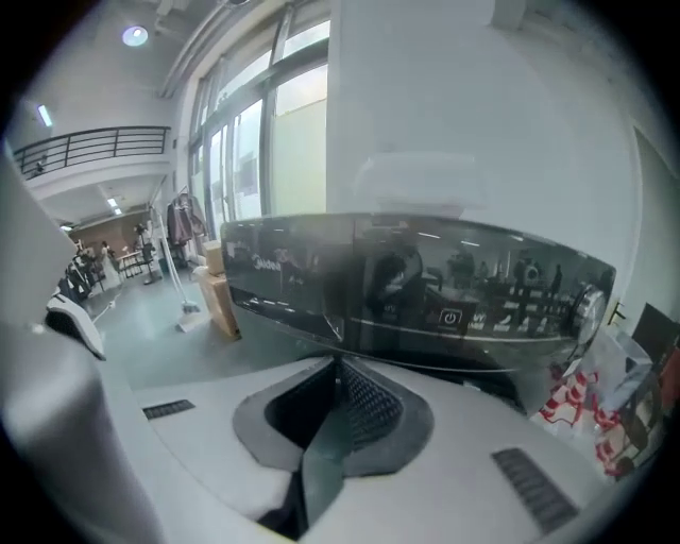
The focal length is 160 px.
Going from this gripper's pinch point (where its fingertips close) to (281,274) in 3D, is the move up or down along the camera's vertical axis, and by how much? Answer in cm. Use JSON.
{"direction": "up", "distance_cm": 5.4}

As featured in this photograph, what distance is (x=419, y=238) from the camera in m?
0.12

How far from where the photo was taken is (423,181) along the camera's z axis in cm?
16.2

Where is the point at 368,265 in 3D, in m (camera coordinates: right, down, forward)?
(0.023, -0.009, 0.129)

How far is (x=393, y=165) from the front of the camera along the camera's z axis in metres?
0.18

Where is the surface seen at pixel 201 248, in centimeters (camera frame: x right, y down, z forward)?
(-264.2, -53.3, 248.7)

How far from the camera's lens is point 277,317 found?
169 mm

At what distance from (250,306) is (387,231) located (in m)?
0.18

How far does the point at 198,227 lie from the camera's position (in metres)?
2.12

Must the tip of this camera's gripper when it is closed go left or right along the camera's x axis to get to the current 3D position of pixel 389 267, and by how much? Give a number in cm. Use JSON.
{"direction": "right", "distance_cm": 4.6}

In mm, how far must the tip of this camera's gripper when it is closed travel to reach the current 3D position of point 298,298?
66

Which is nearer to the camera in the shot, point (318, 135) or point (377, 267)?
point (377, 267)

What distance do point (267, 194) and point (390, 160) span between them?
1.81 m

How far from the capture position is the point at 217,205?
6.714 ft

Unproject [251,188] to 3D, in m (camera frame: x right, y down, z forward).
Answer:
(-1.076, -1.062, 1.667)

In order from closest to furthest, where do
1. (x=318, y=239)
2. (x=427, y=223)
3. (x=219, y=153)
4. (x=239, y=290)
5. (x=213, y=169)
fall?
1. (x=427, y=223)
2. (x=318, y=239)
3. (x=239, y=290)
4. (x=219, y=153)
5. (x=213, y=169)

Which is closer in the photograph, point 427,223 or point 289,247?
point 427,223

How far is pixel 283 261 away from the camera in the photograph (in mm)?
148

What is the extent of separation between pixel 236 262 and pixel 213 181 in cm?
302.0

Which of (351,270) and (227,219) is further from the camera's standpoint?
(227,219)

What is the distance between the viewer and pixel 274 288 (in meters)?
0.16

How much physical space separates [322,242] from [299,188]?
1547 millimetres

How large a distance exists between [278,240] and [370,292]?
9.6 cm

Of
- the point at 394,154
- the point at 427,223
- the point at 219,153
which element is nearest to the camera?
the point at 427,223

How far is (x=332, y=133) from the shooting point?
82.5cm

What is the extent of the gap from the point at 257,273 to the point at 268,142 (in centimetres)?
202.4

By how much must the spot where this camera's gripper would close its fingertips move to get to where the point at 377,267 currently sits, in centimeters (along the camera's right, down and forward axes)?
(3.7, -6.0, 2.0)
